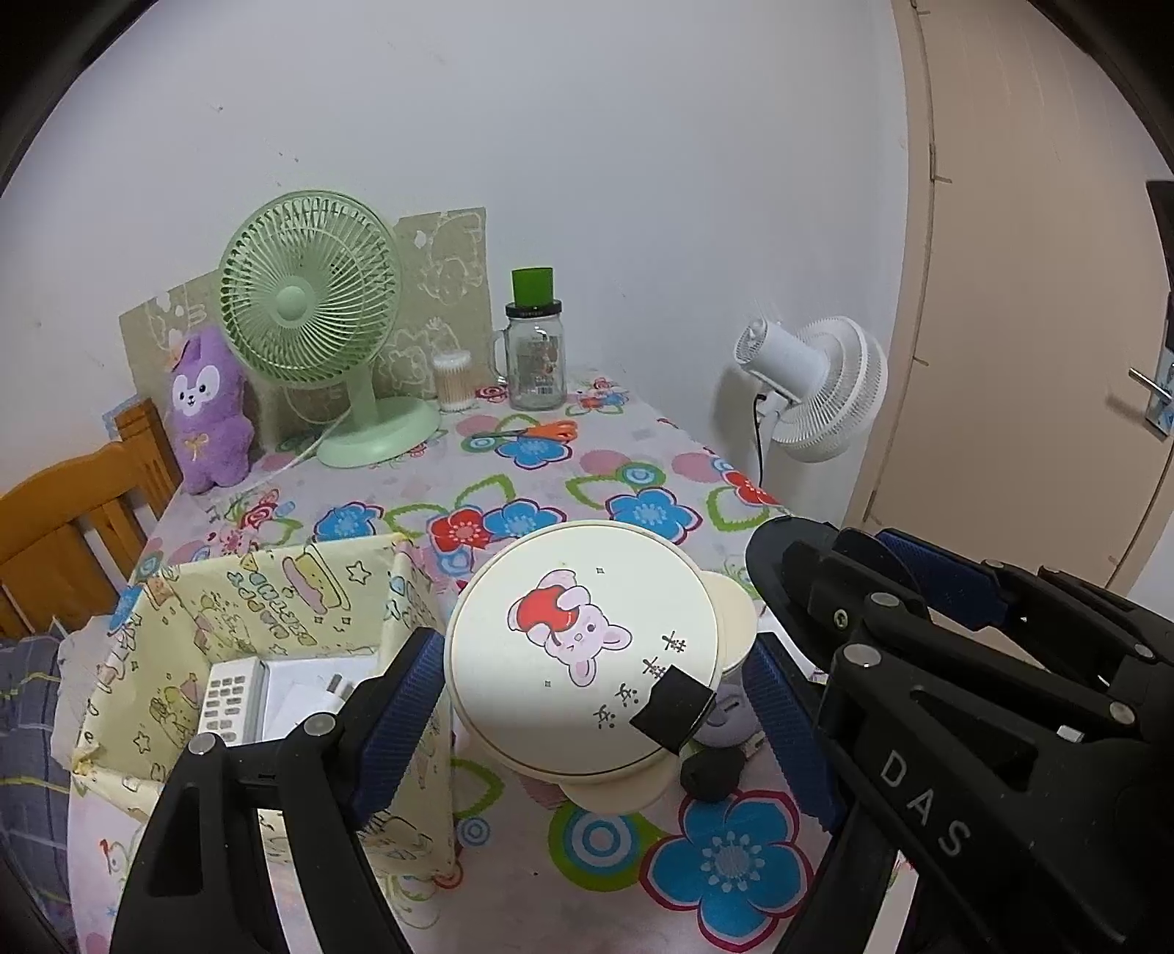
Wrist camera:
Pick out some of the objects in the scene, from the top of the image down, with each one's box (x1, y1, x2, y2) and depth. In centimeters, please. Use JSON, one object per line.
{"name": "green desk fan", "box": [219, 191, 440, 467], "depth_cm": 31.9}
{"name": "glass jar", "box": [491, 299, 566, 412], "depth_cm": 55.2}
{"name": "white fan", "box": [734, 316, 887, 462], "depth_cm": 67.9}
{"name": "cotton swab container", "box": [431, 350, 475, 412], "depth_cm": 56.8}
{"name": "orange scissors", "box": [473, 420, 577, 443], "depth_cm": 53.1}
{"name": "white power strip", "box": [198, 657, 266, 746], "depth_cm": 19.6}

